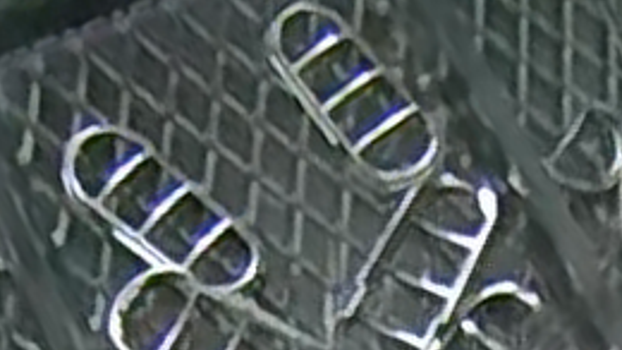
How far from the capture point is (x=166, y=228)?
372 mm

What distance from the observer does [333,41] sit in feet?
1.27

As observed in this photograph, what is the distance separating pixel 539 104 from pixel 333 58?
0.05 meters

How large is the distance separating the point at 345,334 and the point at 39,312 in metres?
0.07

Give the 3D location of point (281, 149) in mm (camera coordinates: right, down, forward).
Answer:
(-7, -6, 380)

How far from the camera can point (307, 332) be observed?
1.184 feet

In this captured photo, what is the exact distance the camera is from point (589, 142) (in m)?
0.38

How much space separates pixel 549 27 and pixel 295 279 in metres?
0.09

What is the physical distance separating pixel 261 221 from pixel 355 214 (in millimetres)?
21

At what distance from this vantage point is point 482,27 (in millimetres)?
390

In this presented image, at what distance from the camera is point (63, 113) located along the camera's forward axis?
0.38m

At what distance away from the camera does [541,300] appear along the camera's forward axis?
35.8cm

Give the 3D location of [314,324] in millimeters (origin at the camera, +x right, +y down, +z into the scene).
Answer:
(1, 33, 362)

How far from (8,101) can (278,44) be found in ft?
0.21

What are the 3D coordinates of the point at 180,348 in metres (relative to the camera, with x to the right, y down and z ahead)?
(-0.028, 0.038, 0.358)

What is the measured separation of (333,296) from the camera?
1.194 feet

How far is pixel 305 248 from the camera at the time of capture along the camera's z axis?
37.0 cm

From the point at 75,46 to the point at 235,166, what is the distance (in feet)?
0.16
